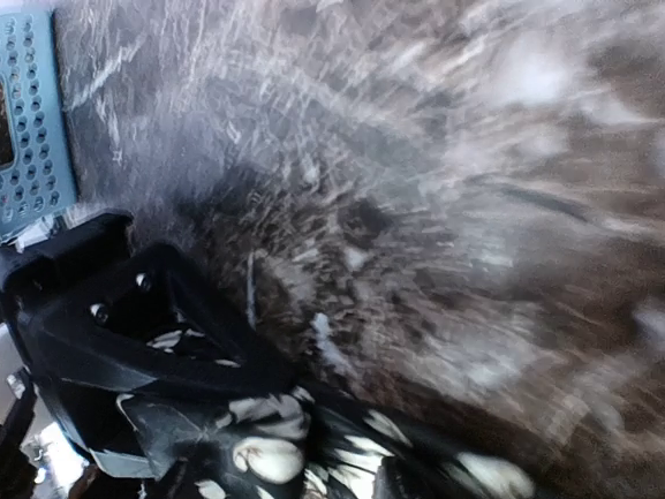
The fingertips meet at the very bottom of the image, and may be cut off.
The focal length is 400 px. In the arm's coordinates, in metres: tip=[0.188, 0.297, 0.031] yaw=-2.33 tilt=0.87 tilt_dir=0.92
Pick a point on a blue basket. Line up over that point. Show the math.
Blue basket: pixel (12, 85)
Spot straight below the gripper: (341, 438)
Error right in the picture ≈ -0.332 m
Error up in the picture ≈ 0.108 m
Picture right, in the arm's axes = (cos(yaw), sin(yaw)) = (cos(-2.33), sin(-2.33)) = (-0.688, -0.725)
Picture up, in the arm's axes = (-sin(yaw), cos(yaw)) = (0.725, -0.688)
Move = error right × picture right + error up × picture up = -0.332 × (-0.688, -0.725) + 0.108 × (0.725, -0.688) = (0.307, 0.166) m
New position = tip + move = (0.188, 0.297) + (0.307, 0.166) = (0.495, 0.463) m
Length of the move = √(0.307² + 0.166²) = 0.349 m
Lined up to begin with (within 0.02 m)? 0.349 ≥ 0.02, so no
